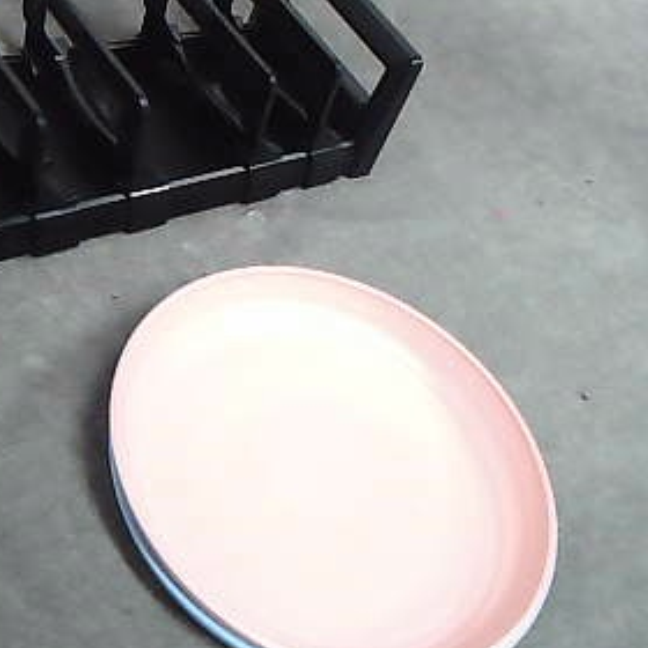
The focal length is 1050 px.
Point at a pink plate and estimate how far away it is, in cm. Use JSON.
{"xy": [332, 475], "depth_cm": 46.4}
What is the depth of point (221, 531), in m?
0.427
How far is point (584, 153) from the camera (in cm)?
69.8
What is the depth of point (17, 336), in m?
0.463
